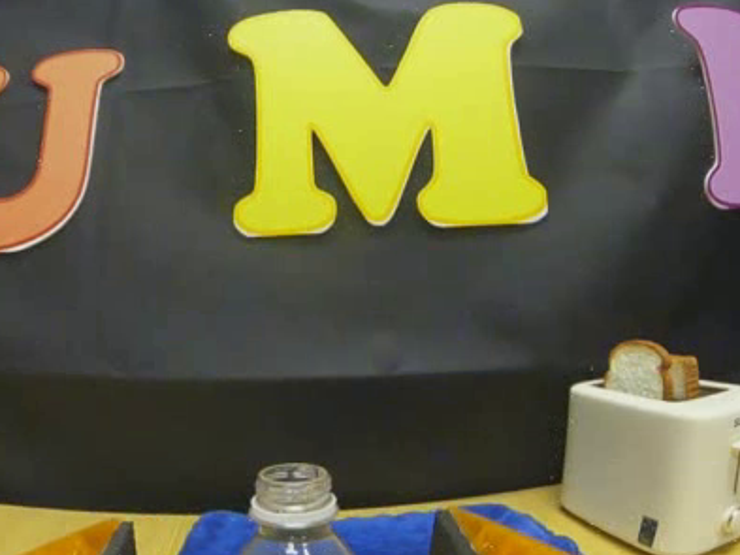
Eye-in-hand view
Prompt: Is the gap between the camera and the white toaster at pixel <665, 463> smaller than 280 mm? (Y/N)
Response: N

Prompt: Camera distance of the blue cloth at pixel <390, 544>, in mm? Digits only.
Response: 437

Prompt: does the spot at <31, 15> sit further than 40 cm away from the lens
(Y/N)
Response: Y

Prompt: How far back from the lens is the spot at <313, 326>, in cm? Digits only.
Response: 57.0

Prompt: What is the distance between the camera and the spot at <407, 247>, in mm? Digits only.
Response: 593

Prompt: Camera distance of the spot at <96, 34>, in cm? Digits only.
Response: 60.8

